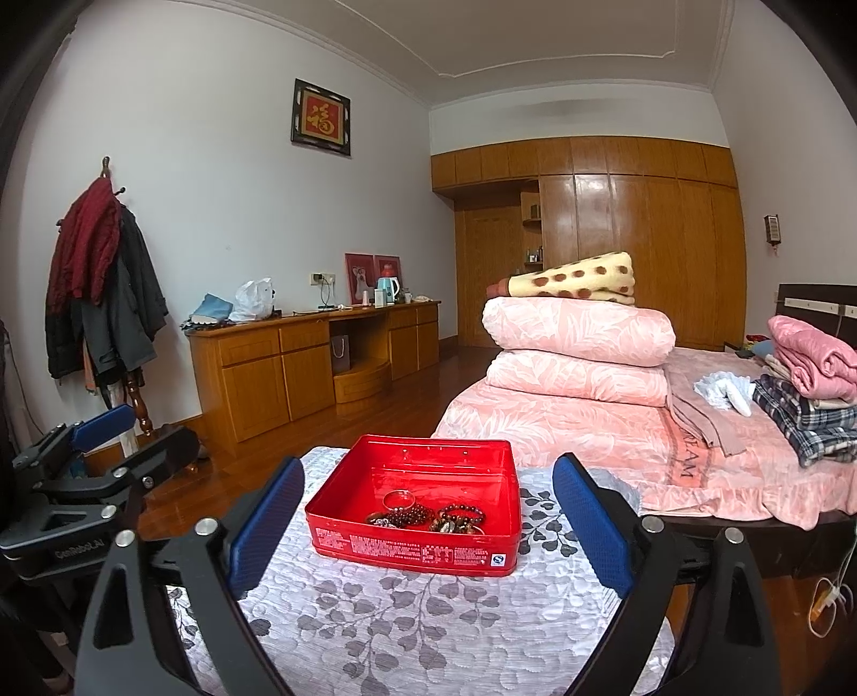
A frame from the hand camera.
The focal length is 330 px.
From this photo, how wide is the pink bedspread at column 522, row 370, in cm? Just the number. 12.3
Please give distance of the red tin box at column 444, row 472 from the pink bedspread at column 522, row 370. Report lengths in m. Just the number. 0.618
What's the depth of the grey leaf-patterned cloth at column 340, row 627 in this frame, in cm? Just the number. 24.1
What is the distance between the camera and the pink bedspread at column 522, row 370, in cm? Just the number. 106.0
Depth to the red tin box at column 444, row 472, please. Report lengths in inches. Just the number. 21.1
